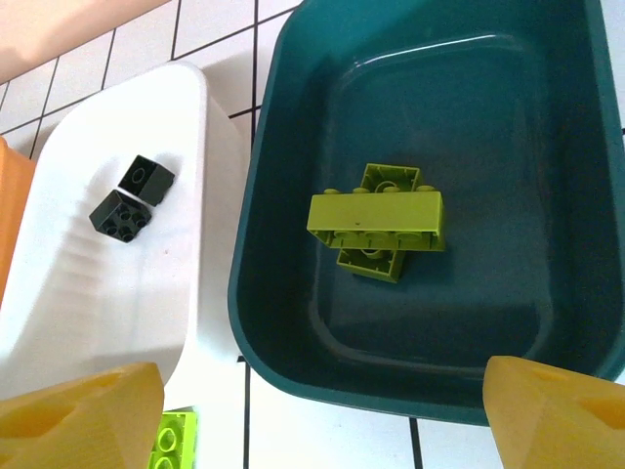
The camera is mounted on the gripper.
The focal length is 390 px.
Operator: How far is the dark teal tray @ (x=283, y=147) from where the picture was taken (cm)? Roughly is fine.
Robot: 23 cm
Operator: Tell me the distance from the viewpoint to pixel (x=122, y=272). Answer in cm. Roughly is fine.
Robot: 31 cm
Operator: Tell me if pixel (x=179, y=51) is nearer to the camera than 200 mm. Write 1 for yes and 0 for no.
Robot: 0
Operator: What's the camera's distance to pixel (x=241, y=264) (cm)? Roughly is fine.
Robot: 19 cm
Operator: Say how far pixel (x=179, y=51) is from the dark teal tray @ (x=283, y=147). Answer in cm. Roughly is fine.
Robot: 24 cm
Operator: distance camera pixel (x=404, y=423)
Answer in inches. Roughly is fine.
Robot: 8 in
